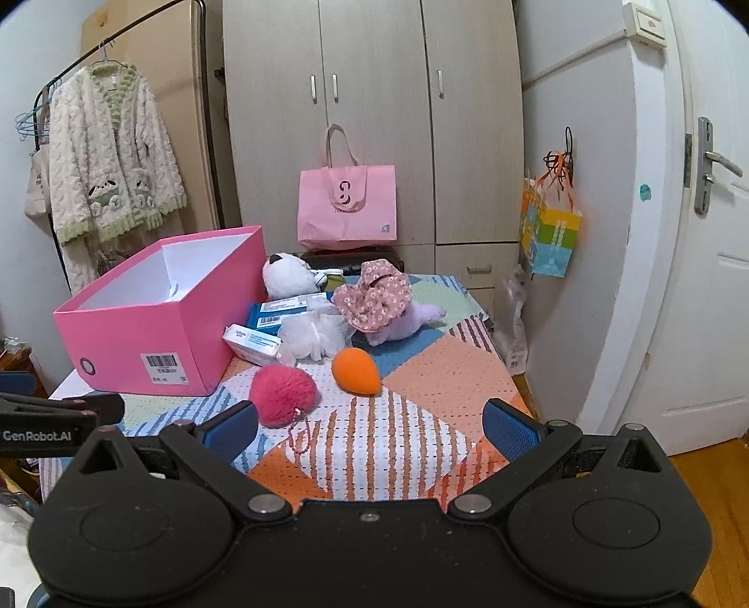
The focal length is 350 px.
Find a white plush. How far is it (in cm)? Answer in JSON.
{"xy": [288, 276], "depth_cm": 45.5}
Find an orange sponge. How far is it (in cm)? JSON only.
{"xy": [356, 372], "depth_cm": 31.7}
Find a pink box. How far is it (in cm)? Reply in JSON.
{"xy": [155, 346], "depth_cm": 29.5}
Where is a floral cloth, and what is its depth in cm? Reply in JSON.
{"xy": [375, 300], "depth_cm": 35.4}
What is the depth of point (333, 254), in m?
1.082
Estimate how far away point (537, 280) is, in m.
1.093
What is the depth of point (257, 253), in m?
0.486
